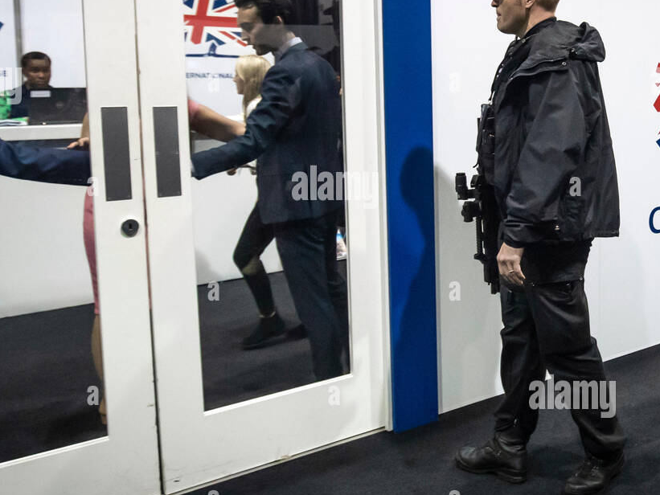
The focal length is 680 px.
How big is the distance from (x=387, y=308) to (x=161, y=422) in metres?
0.94

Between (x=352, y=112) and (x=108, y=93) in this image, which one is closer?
(x=108, y=93)

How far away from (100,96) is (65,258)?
0.51 metres

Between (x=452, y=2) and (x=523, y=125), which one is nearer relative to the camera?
(x=523, y=125)

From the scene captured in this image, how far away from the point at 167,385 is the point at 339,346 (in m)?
0.69

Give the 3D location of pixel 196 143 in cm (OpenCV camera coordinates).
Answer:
(-45, -35, 225)

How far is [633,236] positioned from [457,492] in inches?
71.7

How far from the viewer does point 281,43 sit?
237 cm

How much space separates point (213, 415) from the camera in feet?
7.76

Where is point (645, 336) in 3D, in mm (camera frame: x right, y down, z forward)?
(1652, 464, 3550)

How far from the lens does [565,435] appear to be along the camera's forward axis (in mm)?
2673

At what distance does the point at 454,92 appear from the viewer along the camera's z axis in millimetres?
2773

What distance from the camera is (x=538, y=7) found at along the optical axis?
2142 millimetres

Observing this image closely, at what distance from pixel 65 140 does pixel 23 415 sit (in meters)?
0.86

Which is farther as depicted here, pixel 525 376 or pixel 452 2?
pixel 452 2

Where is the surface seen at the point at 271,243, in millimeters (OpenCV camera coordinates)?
(-211, -14, 2438)

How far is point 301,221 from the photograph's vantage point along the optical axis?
8.20ft

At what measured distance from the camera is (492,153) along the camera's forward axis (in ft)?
7.18

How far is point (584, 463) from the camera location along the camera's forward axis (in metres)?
2.27

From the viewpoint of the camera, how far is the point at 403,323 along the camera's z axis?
2693 millimetres

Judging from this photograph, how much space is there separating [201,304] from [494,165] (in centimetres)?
108
